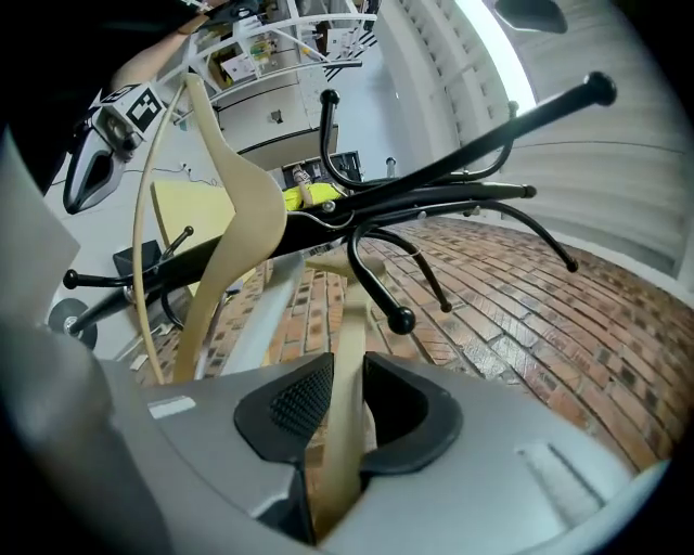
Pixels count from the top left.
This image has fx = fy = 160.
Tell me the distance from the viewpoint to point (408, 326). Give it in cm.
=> around 11.7 centimetres
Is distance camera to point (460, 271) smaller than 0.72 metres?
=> yes
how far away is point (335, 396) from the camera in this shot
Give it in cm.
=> around 9.5 centimetres
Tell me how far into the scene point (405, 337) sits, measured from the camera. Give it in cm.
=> around 33.3 centimetres
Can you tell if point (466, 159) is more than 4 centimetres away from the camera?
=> yes
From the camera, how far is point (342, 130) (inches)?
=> around 194.7 inches
